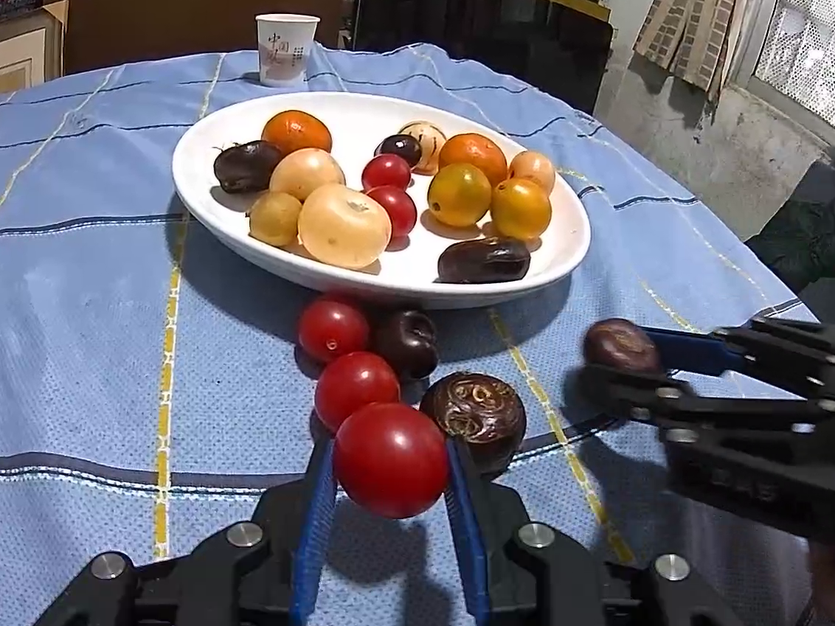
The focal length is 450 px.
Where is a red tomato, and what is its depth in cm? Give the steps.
Pixel: (388, 450)
Edges: (333, 460), (447, 460)
Apparent size = 447 − 333 = 114 px
Actual size ≈ 2.8 cm
Distance = focal length × actual size ÷ apparent size = 450 × 2.8 ÷ 114 = 11.1 cm
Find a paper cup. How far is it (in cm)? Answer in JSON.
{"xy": [285, 34], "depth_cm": 39.9}
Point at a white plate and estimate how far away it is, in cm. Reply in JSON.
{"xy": [359, 123], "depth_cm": 33.7}
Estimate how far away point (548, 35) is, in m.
1.252
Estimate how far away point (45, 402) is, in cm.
14.3
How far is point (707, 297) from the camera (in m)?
0.283
